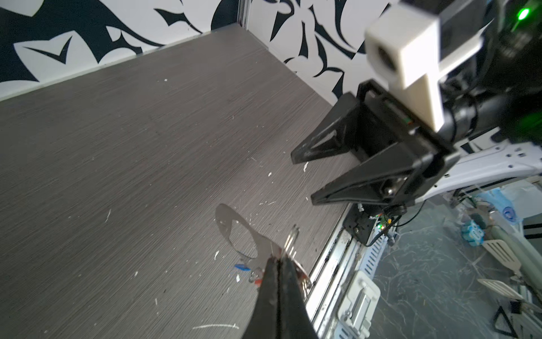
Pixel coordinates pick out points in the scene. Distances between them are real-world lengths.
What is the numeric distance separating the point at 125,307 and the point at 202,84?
0.52 meters

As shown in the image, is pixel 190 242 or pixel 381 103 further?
pixel 190 242

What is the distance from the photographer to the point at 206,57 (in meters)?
0.63

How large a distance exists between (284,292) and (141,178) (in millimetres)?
447

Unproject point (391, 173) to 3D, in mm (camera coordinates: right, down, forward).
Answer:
(83, 8, 138)

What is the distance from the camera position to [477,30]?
100 millimetres

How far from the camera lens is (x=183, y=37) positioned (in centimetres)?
65.2

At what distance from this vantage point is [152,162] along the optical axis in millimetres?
425

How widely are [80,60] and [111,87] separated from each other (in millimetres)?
99

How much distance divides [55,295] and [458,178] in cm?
70.6

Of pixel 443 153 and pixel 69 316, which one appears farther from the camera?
pixel 69 316

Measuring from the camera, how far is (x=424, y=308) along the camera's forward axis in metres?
0.45

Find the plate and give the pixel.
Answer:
[265, 244]

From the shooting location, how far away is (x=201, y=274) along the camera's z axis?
1.178ft

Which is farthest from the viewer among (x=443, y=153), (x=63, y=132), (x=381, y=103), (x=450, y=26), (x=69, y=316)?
(x=63, y=132)

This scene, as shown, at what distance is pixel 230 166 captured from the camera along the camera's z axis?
1.562ft

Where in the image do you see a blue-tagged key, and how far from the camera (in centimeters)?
(242, 266), 37.7 centimeters

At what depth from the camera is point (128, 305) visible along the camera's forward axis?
0.31 meters

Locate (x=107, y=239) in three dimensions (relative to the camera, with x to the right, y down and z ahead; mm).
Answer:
(-309, 132, 342)
